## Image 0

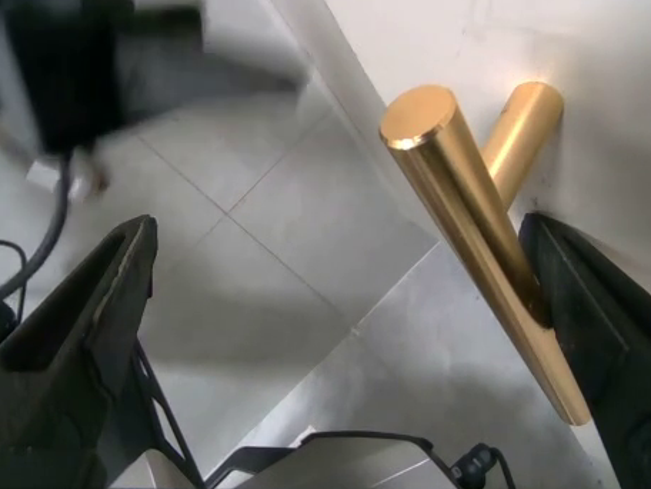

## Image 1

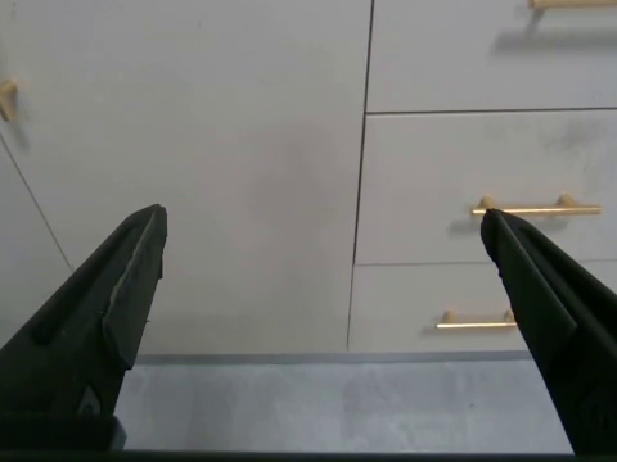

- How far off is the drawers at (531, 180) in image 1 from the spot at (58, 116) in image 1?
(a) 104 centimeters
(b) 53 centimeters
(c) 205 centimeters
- (b) 53 centimeters
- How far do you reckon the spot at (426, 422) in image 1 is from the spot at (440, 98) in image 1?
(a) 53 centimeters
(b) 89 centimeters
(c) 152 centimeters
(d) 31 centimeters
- (a) 53 centimeters
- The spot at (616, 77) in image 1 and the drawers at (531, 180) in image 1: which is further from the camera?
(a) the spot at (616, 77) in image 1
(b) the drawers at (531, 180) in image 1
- (b) the drawers at (531, 180) in image 1
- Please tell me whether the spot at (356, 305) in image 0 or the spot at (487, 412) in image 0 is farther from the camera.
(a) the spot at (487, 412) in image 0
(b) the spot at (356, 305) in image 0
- (b) the spot at (356, 305) in image 0
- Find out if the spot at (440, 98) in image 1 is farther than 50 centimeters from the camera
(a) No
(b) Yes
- (a) No
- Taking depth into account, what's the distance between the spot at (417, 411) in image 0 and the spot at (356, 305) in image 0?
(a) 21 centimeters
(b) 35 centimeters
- (a) 21 centimeters
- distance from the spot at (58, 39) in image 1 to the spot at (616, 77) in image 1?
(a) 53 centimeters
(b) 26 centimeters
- (a) 53 centimeters
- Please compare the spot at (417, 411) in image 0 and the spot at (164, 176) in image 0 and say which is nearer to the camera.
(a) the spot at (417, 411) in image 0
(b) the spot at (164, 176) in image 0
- (b) the spot at (164, 176) in image 0
